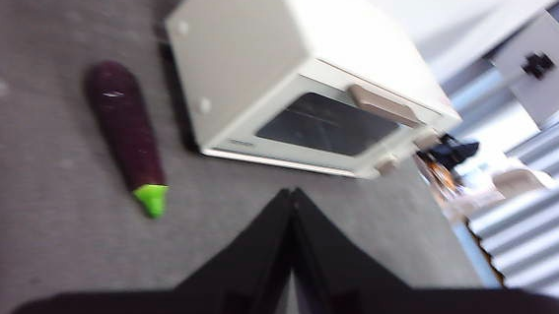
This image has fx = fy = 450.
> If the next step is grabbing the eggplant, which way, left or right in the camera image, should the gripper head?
Left
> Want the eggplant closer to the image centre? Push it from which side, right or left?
Left
